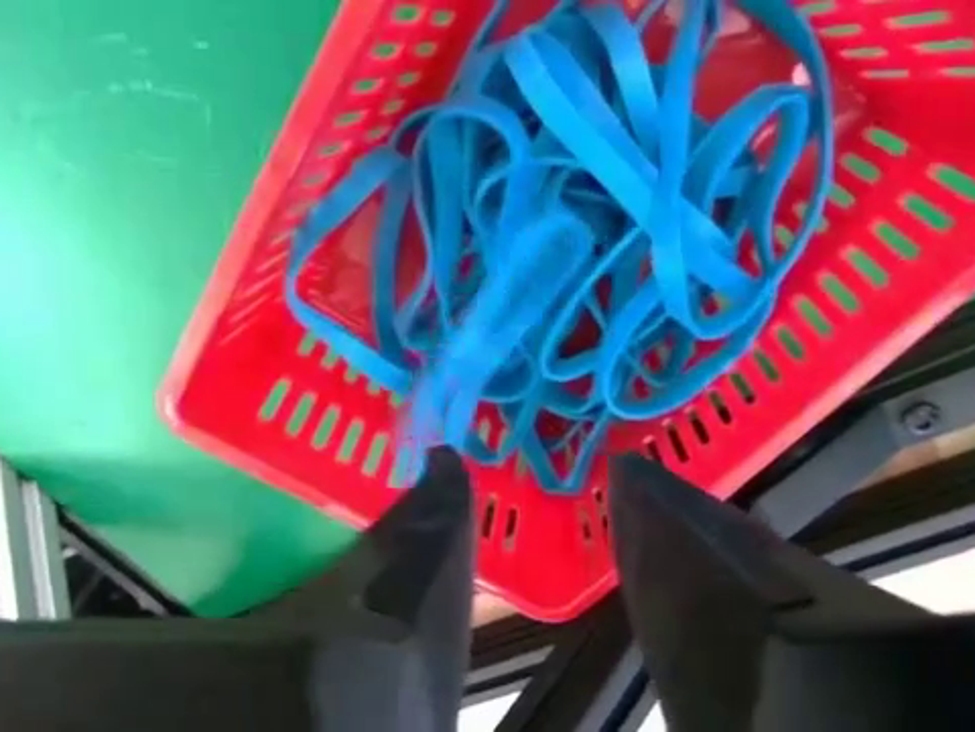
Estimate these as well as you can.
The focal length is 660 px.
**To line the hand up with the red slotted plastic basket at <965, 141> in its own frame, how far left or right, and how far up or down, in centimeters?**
7.9 centimeters right, 5.2 centimeters up

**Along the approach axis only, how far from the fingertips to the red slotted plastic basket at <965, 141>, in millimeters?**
33 millimeters

